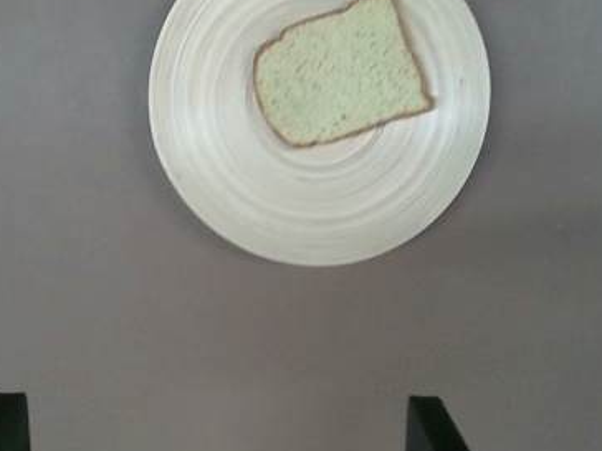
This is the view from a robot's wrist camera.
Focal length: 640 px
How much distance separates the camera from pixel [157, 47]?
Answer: It's about 56 centimetres away.
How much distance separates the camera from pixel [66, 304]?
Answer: It's about 64 centimetres away.
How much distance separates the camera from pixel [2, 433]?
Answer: It's about 13 centimetres away.
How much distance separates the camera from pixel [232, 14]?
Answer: It's about 57 centimetres away.
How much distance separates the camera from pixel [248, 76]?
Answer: It's about 59 centimetres away.
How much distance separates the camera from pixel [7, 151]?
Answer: It's about 61 centimetres away.
